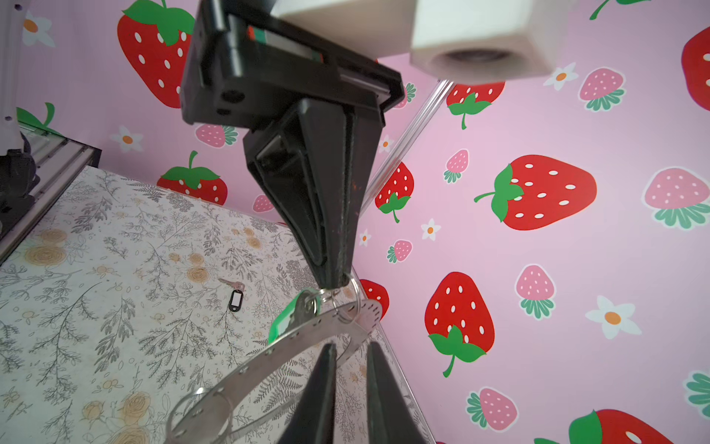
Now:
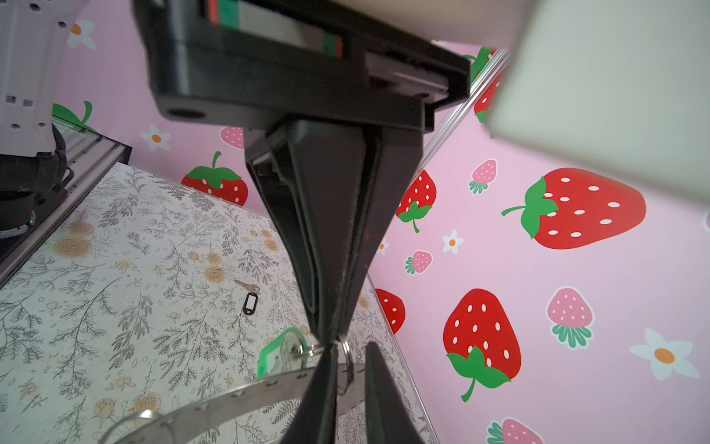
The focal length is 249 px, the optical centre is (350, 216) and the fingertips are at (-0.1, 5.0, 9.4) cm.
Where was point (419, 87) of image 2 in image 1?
[371, 89]
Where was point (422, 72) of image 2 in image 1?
[371, 80]
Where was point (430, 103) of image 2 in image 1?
[379, 103]
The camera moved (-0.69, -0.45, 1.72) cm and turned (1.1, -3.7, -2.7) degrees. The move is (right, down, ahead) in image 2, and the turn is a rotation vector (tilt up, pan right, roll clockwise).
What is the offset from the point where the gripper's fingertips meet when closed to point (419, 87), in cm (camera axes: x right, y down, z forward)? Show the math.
In image 1: (371, 89)
Lens distortion: small
Corrected for the turn = (371, 89) rotated by (-1.1, 3.7, 2.7) degrees = (393, 95)
Parallax in x = 393 - 419 = -26 px
Pixels from centre = 393 - 350 = 43 px
Depth = (focal length · move right - pixels from centre · move ahead) / parallax = (249 · (-0.69) - 43 · 1.72) / (-26) = (-171.81 - 73.96) / (-26) = -245.77 / (-26) = 9.5 cm
Right of the camera ≈ 2.6 cm
Down from the camera ≈ -4.6 cm
From the fingertips = (right, down, depth) - fingertips = (2.6, -4.6, 9.5) - (-0.1, 5.0, 9.4) = (2.7, -9.6, 0.1) cm
Between the fingers? no
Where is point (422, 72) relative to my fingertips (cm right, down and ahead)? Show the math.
In image 1: (371, 80)
Lens distortion: small
Corrected for the turn = (371, 80) rotated by (-1.1, 3.7, 2.7) degrees = (393, 87)
Parallax in x = 393 - 422 = -29 px
Pixels from centre = 393 - 350 = 43 px
Depth = (focal length · move right - pixels from centre · move ahead) / parallax = (249 · (-0.69) - 43 · 1.72) / (-29) = (-171.81 - 73.96) / (-29) = -245.77 / (-29) = 8.5 cm
Right of the camera ≈ 2.5 cm
Down from the camera ≈ -4.6 cm
From the fingertips = (right, down, depth) - fingertips = (2.5, -4.6, 8.5) - (-0.1, 5.0, 9.4) = (2.6, -9.6, -0.9) cm
Between the fingers? no
